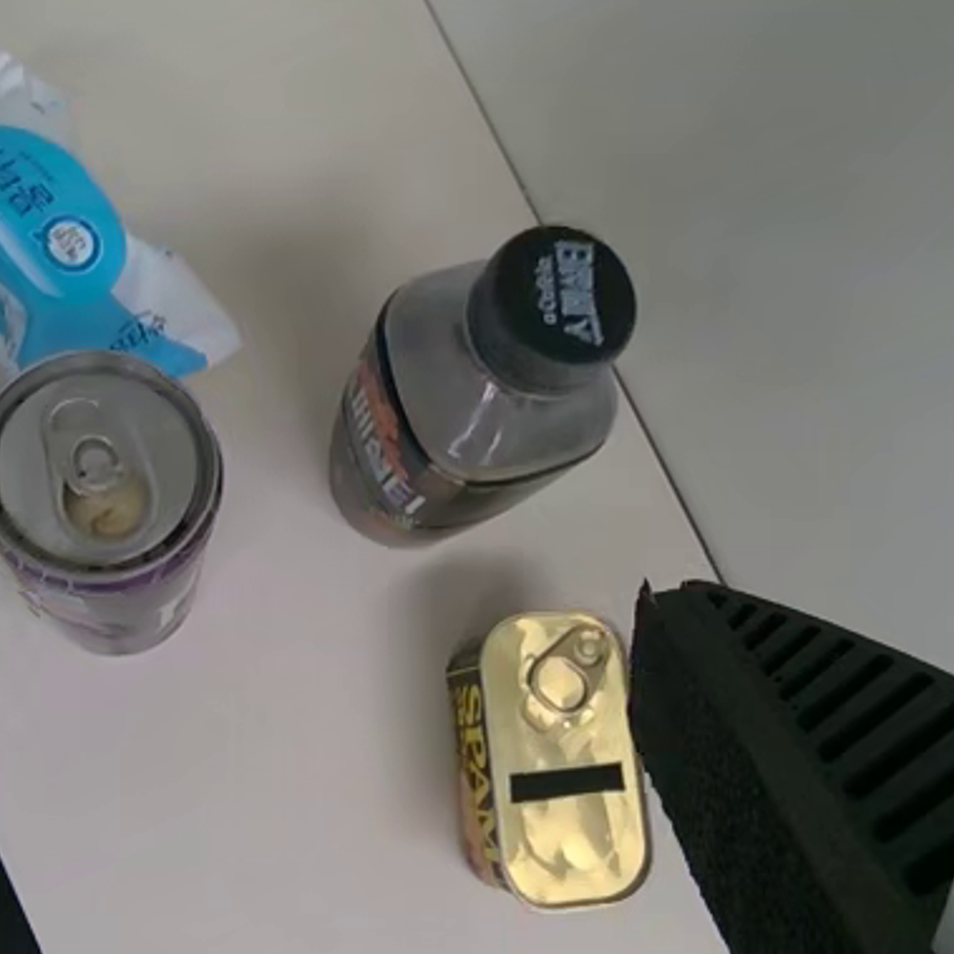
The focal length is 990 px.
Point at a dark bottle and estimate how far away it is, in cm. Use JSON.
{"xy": [482, 388], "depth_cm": 26.0}
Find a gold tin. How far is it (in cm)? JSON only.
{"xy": [555, 826], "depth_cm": 31.4}
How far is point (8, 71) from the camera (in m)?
0.359
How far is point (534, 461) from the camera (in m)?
0.278
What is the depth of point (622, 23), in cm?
35.2
